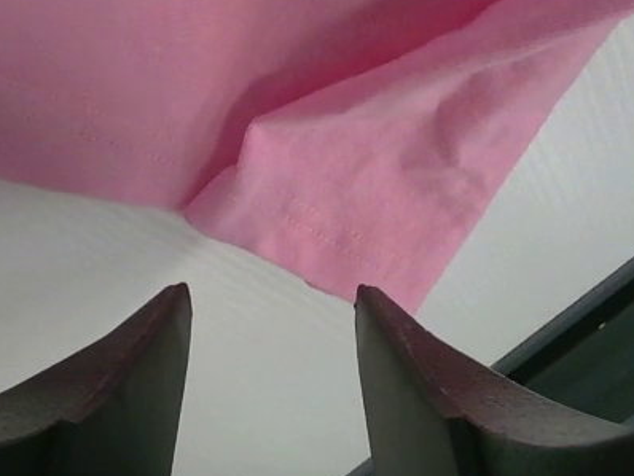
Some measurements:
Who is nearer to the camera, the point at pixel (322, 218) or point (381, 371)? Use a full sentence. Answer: Between the point at pixel (322, 218) and point (381, 371), the one closer to the camera is point (381, 371).
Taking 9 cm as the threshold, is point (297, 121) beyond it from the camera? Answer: yes
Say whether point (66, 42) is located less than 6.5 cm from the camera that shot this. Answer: no
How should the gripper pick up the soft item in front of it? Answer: Pinch an edge or fold gently.
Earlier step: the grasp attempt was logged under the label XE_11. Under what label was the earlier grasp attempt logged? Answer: The earlier grasp attempt was logged under the label XE_11.
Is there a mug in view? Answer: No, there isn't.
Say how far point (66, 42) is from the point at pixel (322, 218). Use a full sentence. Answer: The distance of point (66, 42) from the point at pixel (322, 218) is about 9.5 cm.
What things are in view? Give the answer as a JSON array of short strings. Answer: ["pink cloth", "white surface", "two dark gripper fingers", "dark strip at the lower right"]
